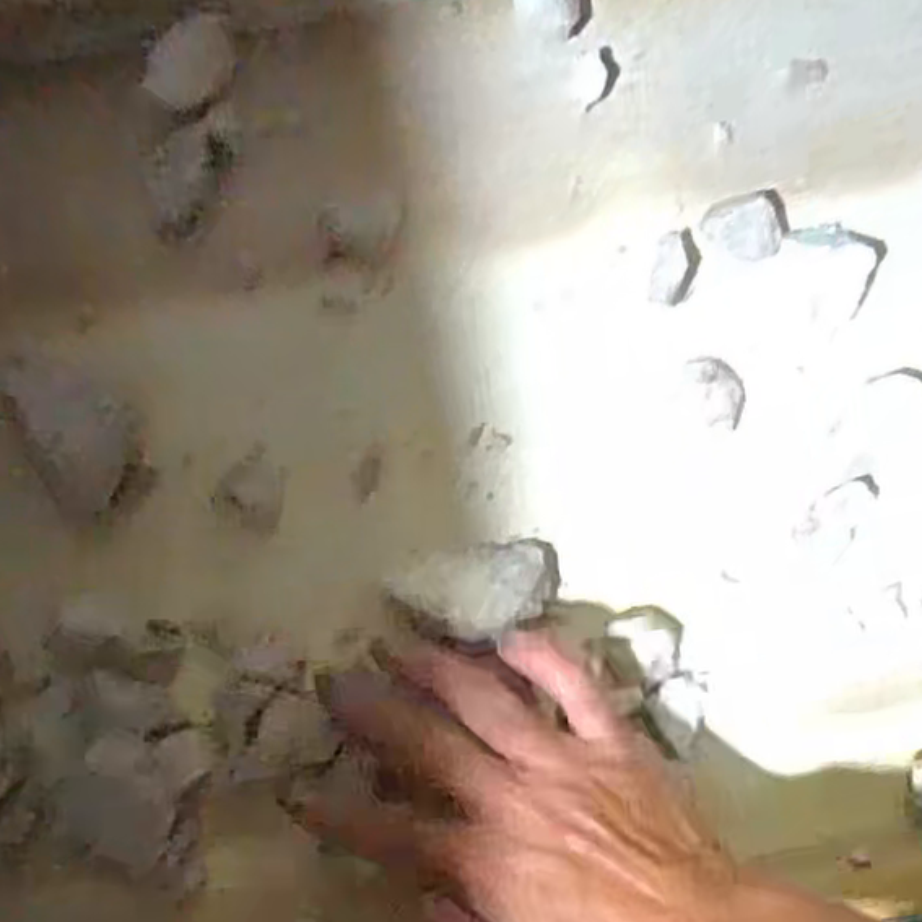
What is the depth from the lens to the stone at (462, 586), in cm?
41.6
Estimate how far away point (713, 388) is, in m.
0.426
